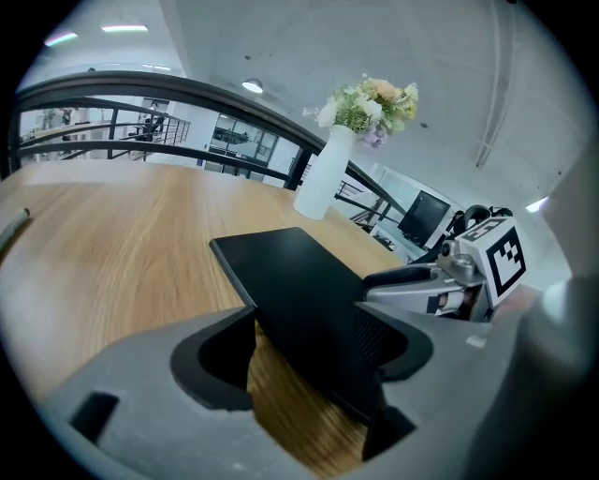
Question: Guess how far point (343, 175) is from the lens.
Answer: 0.349 m

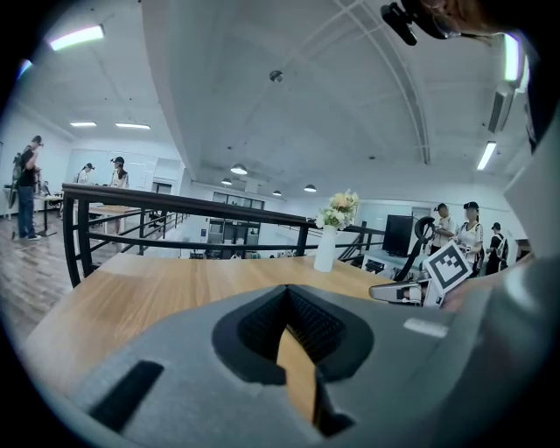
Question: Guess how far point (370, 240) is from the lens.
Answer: 1.766 m

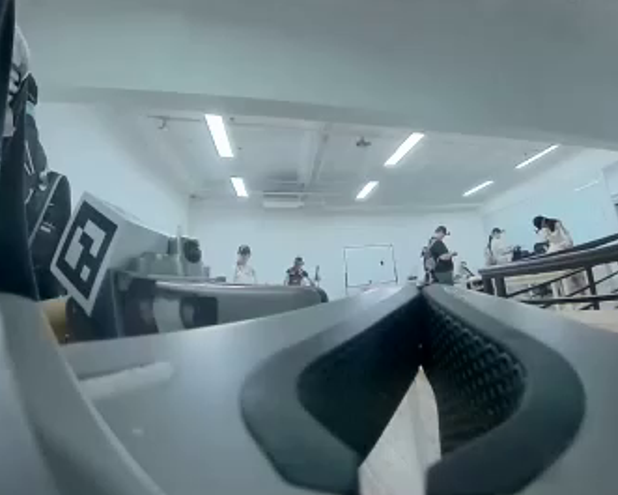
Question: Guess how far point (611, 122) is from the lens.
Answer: 1.887 m

